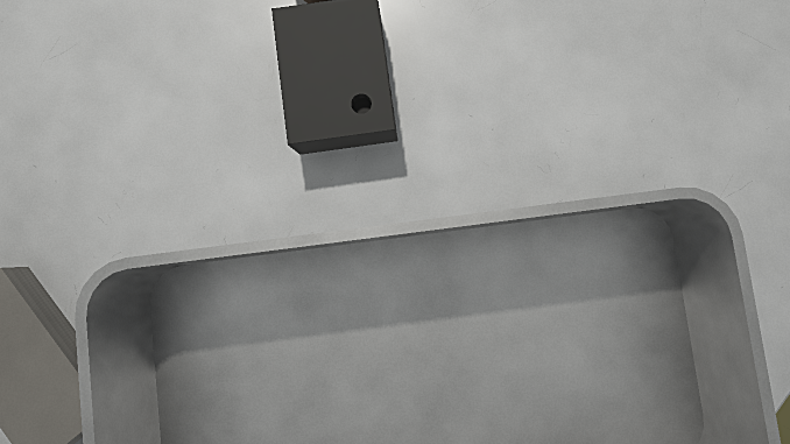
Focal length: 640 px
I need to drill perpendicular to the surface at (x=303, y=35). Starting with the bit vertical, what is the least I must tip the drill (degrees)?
0
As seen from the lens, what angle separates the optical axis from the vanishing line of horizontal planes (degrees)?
87
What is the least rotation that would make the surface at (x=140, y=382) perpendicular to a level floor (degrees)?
0
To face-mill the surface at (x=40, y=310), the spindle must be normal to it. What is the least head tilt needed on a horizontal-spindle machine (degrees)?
1
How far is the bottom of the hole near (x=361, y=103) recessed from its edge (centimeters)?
1
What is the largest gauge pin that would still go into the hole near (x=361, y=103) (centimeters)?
1
